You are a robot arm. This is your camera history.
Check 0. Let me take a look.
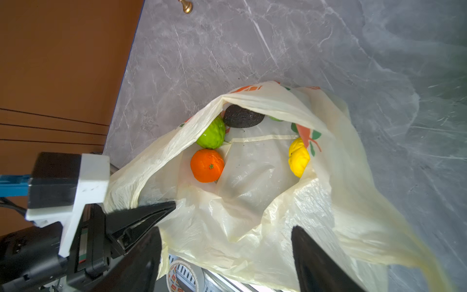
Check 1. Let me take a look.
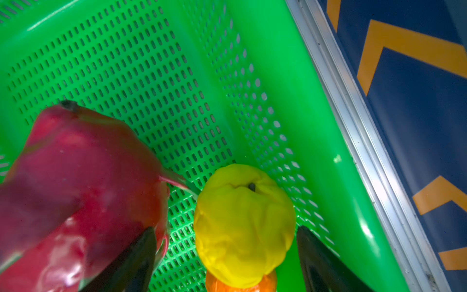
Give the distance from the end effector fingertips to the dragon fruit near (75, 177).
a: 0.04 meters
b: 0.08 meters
b
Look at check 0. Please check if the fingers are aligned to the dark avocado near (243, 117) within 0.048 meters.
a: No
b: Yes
b
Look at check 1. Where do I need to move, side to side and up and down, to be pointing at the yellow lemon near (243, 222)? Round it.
Right 0.01 meters, up 0.01 meters
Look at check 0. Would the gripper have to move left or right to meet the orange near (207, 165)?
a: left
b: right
a
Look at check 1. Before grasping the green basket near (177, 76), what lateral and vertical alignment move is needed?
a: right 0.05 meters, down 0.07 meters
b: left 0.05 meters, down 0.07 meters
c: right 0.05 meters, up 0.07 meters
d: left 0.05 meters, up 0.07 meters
d
